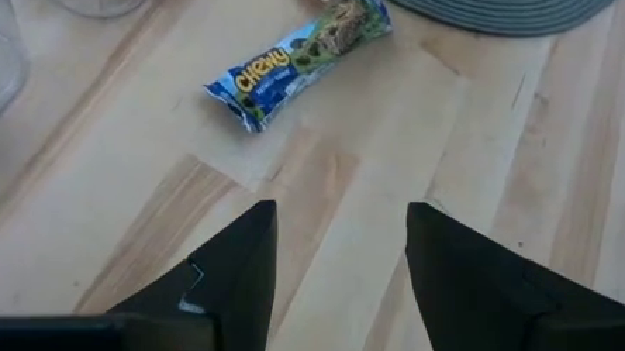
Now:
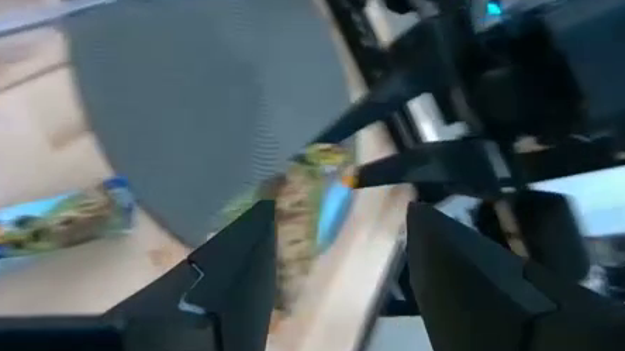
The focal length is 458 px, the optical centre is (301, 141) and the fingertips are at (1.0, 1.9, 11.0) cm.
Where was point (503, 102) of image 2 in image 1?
out of view
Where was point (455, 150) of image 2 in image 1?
out of view
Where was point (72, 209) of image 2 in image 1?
[332, 20]
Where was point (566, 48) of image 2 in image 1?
out of view
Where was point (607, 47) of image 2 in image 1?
out of view
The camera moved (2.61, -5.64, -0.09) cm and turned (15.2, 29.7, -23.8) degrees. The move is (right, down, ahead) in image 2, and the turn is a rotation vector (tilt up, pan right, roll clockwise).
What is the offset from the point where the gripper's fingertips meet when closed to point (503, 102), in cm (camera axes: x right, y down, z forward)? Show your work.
Match in image 1: out of view, so can't triangulate
Estimated depth ≈ 21.0 cm
Right of the camera = (x - centre x) × depth / focal length = (503 - 301) × 21.0 / 458 = 9.3 cm
Down from the camera = (y - centre y) × depth / focal length = (102 - 141) × 21.0 / 458 = -1.8 cm
From the fingertips = (right, down, depth) - fingertips = (9.3, -1.8, 21.0) - (1.0, 1.9, 11.0) = (8.3, -3.7, 10.0) cm
Would closing now pinch that exact spot? no
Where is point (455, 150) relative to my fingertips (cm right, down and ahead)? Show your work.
Match in image 1: out of view, so can't triangulate
Estimated depth ≈ 20.9 cm
Right of the camera = (x - centre x) × depth / focal length = (455 - 301) × 20.9 / 458 = 7.0 cm
Down from the camera = (y - centre y) × depth / focal length = (150 - 141) × 20.9 / 458 = 0.4 cm
From the fingertips = (right, down, depth) - fingertips = (7.0, 0.4, 20.9) - (1.0, 1.9, 11.0) = (6.0, -1.5, 9.9) cm
Would closing now pinch that exact spot? no
